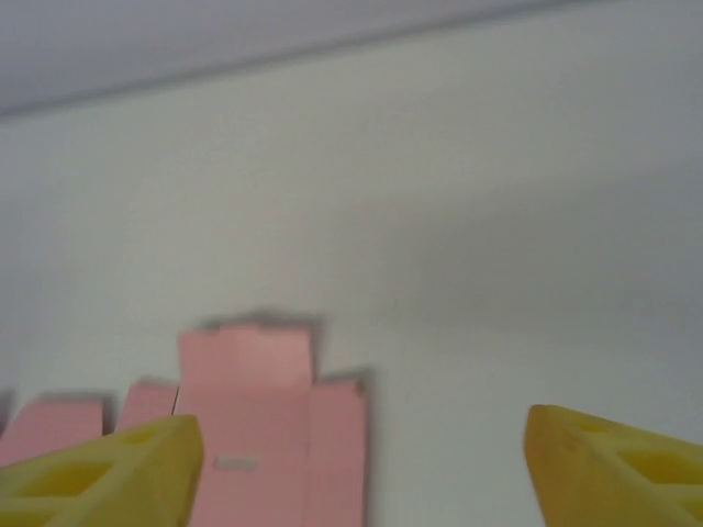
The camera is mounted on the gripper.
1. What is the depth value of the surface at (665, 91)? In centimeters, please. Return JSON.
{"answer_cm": 30.9}
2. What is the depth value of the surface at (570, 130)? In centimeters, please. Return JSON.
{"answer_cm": 31.3}
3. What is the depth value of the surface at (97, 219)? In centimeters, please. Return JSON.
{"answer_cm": 38.4}
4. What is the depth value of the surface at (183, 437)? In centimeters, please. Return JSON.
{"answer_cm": 8.6}
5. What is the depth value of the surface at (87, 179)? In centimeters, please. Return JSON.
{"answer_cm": 41.1}
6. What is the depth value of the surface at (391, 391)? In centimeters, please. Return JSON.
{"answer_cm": 25.9}
